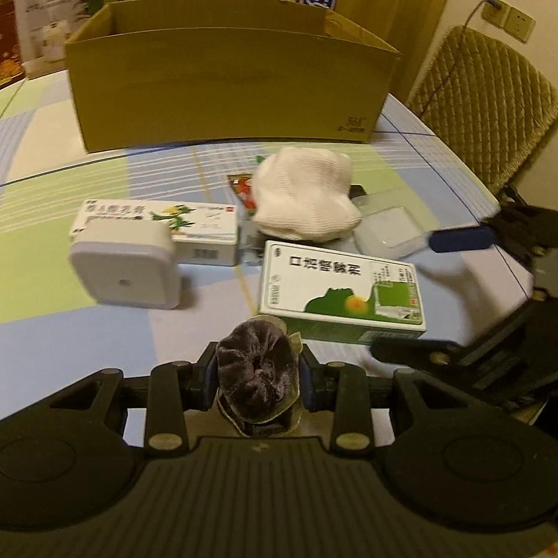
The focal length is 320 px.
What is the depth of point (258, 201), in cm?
21.9
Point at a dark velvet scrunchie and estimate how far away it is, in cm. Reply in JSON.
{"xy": [257, 361], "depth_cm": 12.8}
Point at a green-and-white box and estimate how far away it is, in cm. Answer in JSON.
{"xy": [328, 295], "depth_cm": 19.9}
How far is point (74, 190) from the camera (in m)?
0.26
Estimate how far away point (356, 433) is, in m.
0.06
